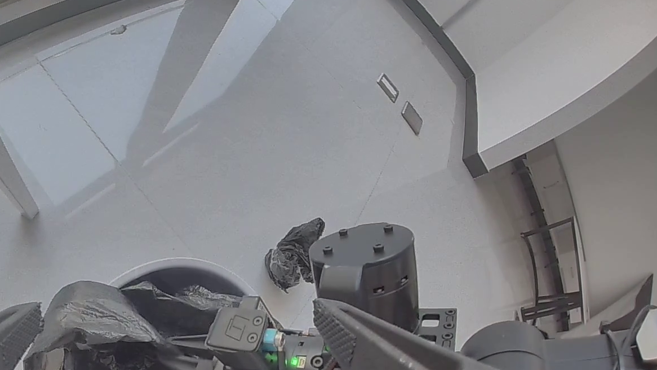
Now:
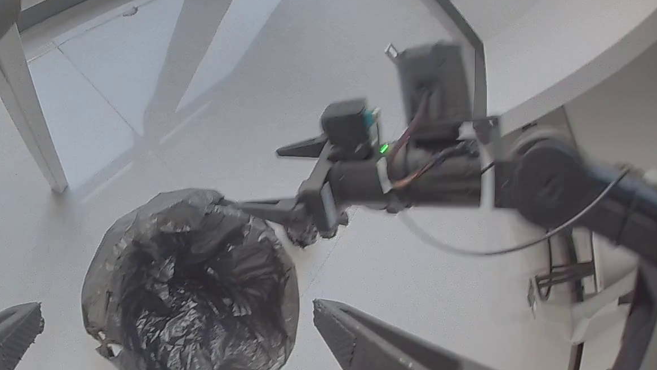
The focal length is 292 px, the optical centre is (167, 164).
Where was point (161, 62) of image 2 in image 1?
[147, 84]
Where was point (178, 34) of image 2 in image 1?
[167, 55]
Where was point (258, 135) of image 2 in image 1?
[243, 163]
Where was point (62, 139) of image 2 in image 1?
[37, 159]
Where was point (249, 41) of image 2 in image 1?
[240, 66]
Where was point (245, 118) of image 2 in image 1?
[231, 146]
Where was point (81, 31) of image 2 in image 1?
[66, 46]
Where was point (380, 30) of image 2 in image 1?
[373, 59]
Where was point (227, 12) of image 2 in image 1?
[219, 34]
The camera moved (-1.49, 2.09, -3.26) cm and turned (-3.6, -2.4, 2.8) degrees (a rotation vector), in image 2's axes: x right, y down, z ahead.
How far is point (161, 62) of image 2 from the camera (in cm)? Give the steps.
Match in image 1: (147, 84)
Lens distortion: small
With the camera's turn undone = (147, 84) rotated by (3.6, 2.4, -2.8) degrees = (155, 65)
Parallax in x = 155 - 161 = -6 px, too small to triangulate
Depth ~ 69.7 cm
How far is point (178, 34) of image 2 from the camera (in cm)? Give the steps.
Match in image 1: (167, 55)
Lens distortion: small
With the camera's turn undone = (167, 55) rotated by (3.6, 2.4, -2.8) degrees = (173, 33)
Parallax in x = 173 - 178 = -5 px, too small to triangulate
Depth ~ 74.2 cm
